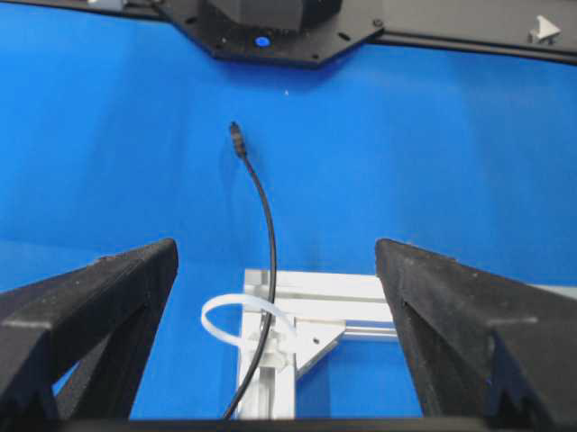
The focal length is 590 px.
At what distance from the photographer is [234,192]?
0.405 metres

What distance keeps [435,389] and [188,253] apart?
0.268 meters

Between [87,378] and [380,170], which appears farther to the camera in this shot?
[380,170]

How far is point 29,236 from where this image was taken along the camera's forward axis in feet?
1.205

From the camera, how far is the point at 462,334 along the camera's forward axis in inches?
3.98

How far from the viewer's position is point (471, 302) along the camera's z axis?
0.332 feet

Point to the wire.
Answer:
(268, 216)

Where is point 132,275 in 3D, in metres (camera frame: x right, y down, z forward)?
(-0.031, 0.011, 0.119)

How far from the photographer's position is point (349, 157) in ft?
1.428

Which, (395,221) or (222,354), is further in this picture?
(395,221)

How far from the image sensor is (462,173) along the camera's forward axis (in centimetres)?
43.7

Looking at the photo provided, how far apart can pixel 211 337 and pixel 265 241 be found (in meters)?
0.076

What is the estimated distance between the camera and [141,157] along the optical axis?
41.6 cm

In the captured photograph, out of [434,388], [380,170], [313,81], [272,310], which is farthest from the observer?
[313,81]

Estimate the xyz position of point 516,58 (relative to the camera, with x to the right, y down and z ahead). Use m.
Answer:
(0.210, -0.151, 0.532)

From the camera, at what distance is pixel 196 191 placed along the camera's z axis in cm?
40.2

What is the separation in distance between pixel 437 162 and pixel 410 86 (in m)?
0.086

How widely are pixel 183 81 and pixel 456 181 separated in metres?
0.226
